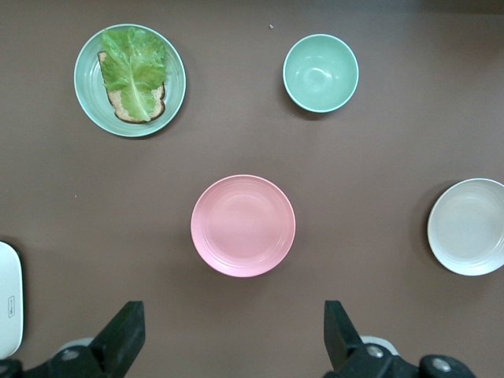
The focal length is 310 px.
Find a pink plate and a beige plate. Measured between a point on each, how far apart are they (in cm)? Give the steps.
Pink plate: pixel (243, 225), depth ≈ 60.1 cm
Beige plate: pixel (468, 227), depth ≈ 60.8 cm
Offset in the image plane ≈ 45.2 cm
Depth offset = 60.8 - 60.1 = 0.7 cm
Straight-line distance = √(offset in the image plane² + depth offset²) = √(45.2² + 0.7²) = 45.2 cm
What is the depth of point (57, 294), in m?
0.60
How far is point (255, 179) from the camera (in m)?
0.58
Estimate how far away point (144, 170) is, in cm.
58.5
